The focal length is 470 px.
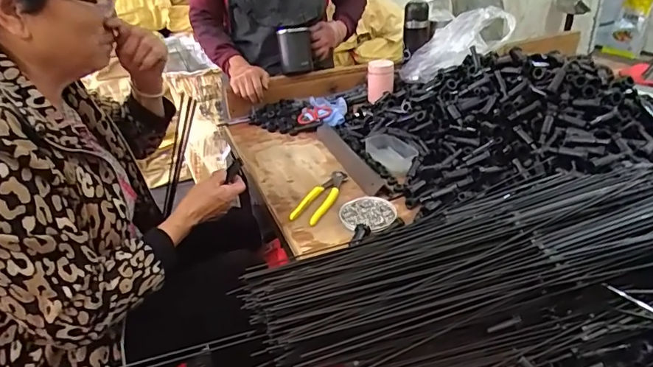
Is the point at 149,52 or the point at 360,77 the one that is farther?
the point at 360,77

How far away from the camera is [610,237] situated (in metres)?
0.54

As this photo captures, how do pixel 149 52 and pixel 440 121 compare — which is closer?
pixel 149 52

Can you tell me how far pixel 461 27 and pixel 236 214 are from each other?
68.3cm

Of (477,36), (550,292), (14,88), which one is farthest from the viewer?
(477,36)

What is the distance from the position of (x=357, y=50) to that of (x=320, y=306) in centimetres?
178.4

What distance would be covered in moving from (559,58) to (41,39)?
88.7cm

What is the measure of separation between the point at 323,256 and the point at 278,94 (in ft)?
2.21

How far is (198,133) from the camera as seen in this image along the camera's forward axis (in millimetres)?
2004

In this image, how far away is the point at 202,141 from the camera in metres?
2.04

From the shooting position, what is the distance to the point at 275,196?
0.84 metres

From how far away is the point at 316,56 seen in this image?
121.6 centimetres

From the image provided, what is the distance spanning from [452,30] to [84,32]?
2.665ft

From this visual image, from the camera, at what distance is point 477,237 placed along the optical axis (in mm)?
591

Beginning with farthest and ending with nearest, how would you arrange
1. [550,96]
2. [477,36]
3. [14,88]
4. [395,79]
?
1. [395,79]
2. [477,36]
3. [550,96]
4. [14,88]

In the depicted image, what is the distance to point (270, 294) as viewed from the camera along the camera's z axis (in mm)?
653

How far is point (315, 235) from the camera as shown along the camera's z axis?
0.74m

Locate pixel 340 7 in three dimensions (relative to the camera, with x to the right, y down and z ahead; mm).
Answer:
(38, -486, 1285)

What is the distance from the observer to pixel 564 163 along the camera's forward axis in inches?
29.87

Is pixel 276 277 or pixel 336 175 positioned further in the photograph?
pixel 336 175

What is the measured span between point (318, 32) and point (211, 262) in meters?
0.67

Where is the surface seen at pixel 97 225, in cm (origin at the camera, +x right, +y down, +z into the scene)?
(-32.8, 6.0, 66.7)

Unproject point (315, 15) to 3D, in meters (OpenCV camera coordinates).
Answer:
(-0.028, -0.436, 1.210)
